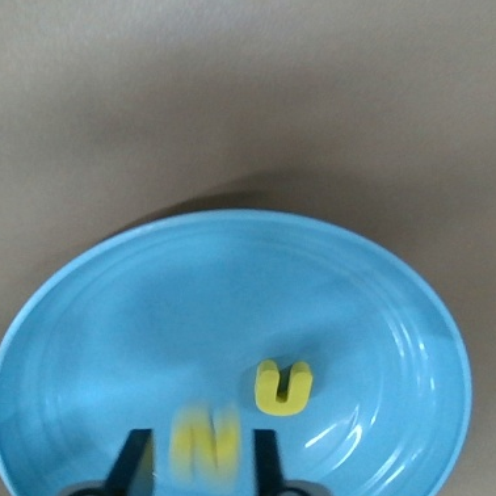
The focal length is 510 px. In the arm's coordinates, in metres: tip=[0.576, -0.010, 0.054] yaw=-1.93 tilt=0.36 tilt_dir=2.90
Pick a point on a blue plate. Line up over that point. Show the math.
Blue plate: at (158, 324)
Spot straight below the gripper: (202, 358)
Offset right in the picture ~ -0.017 m
Offset up in the picture ~ 0.017 m
Picture right, in the arm's axes = (cos(yaw), sin(yaw)) = (cos(-1.93), sin(-1.93)) = (-0.352, -0.936)
Picture up, in the arm's axes = (-sin(yaw), cos(yaw)) = (0.936, -0.352)
Move = offset right * picture right + offset up * picture up = -0.017 * (-0.352, -0.936) + 0.017 * (0.936, -0.352) = (0.022, 0.010) m
New position = tip + move = (0.576, -0.010) + (0.022, 0.010) = (0.598, 0.000) m
Distance to move = sqrt(0.022**2 + 0.010**2) = 0.024 m
Already lined up (within 0.02 m)? 0.024 >= 0.02, so no
